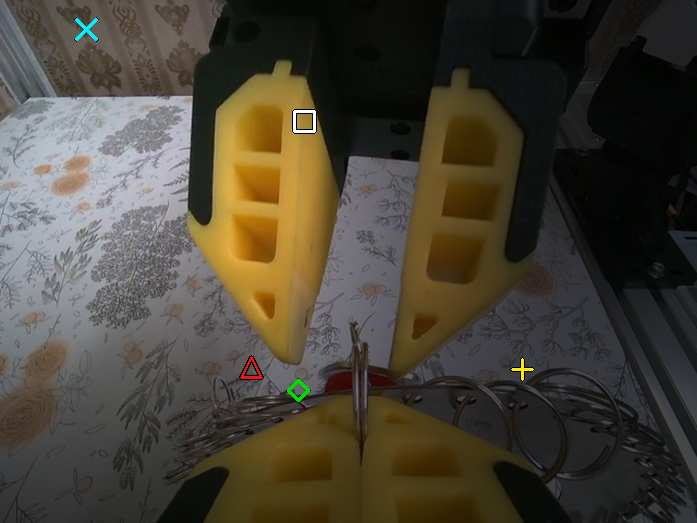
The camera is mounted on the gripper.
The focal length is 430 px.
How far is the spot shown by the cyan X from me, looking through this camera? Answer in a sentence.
Along the camera's viewing axis, the spot shown by the cyan X is 61.3 cm out.
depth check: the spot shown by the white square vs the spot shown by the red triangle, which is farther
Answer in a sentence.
Of the two, the spot shown by the white square and the spot shown by the red triangle, the farther is the spot shown by the red triangle.
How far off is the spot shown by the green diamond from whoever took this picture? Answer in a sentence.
Seen from the camera, the spot shown by the green diamond lies at a depth of 30.0 cm.
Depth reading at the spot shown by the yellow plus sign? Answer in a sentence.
The distance between the lens and the spot shown by the yellow plus sign is 30.6 cm.
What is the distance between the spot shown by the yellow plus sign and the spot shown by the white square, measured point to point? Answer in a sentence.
Going straight from the spot shown by the yellow plus sign to the spot shown by the white square covers 27.5 cm.
